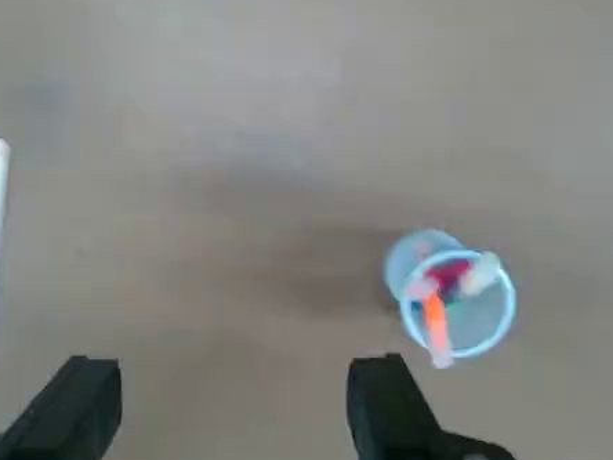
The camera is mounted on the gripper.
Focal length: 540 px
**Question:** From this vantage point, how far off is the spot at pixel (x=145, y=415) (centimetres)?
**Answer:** 55.3 cm.

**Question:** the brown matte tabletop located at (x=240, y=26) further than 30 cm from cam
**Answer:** Yep.

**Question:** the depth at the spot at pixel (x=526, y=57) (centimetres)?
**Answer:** 49.7 cm.

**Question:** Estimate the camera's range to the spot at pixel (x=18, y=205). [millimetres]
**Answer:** 499 mm.

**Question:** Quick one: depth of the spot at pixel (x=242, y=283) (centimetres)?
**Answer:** 52.8 cm.

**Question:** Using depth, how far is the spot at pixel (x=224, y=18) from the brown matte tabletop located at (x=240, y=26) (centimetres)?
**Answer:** 1.7 cm.

